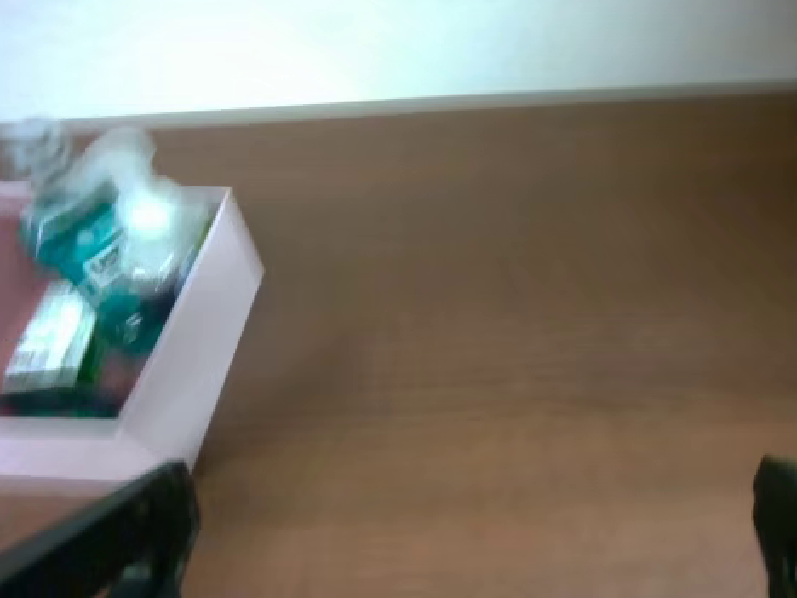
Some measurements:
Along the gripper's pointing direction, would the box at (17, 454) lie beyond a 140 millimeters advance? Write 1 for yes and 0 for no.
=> 1
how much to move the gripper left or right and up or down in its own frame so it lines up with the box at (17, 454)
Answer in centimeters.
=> 26.7 centimeters to the left, then 15.4 centimeters down
